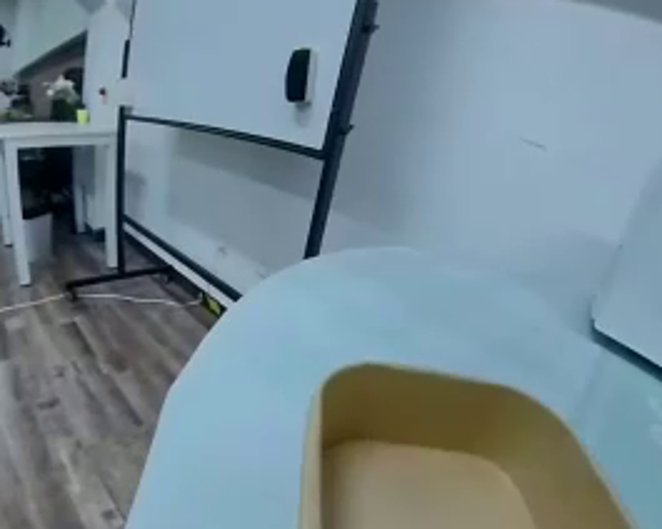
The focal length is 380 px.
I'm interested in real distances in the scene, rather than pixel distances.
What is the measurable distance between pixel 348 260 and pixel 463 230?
590 millimetres

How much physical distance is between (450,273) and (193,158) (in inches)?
58.67

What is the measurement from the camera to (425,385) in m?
0.152

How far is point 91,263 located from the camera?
1992 millimetres

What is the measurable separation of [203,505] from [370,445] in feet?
0.250

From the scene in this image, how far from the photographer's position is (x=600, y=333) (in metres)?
0.444

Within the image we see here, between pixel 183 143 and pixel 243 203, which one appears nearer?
pixel 243 203

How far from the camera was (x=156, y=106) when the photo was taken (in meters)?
1.284

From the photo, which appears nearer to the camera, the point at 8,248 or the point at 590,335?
the point at 590,335

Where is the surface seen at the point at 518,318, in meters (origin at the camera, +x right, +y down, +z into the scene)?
(0.214, 0.053, 0.411)

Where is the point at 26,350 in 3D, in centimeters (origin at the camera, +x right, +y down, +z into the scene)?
(-117.8, 26.2, 118.4)

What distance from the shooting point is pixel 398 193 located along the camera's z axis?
1060 millimetres

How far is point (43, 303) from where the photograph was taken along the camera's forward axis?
151.5 centimetres

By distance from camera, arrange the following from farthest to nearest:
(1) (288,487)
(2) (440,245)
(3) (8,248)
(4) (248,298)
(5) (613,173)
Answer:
(3) (8,248), (2) (440,245), (5) (613,173), (4) (248,298), (1) (288,487)

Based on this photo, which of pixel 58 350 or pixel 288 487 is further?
pixel 58 350

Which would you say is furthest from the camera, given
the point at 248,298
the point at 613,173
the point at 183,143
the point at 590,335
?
the point at 183,143

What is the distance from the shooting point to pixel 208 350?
0.221m

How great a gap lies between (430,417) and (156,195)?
2.092 m

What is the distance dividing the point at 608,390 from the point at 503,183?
0.658 metres

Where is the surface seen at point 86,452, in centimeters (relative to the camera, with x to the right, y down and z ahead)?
(-70.3, 49.7, 84.8)

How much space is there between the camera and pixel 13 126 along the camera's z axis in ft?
5.810

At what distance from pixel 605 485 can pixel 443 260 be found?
1.483 ft

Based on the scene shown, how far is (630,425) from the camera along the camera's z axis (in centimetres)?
25.4
